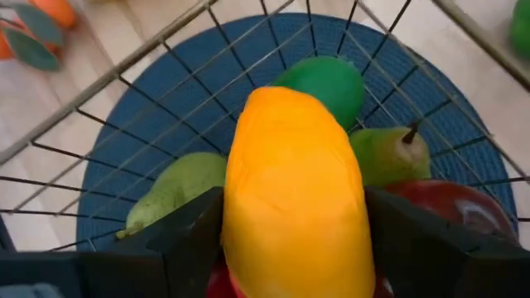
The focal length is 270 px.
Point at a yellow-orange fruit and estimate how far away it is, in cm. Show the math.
Pixel: (295, 199)
Opposite edges: (224, 192), (363, 192)
Apparent size = 363 − 224 = 139 px
Physical size ≈ 4.9 cm
Depth = focal length × physical size / apparent size = 270 × 4.9 / 139 = 9.5 cm
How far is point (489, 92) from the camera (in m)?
0.22
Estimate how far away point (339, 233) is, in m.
0.09
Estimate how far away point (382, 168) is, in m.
0.14
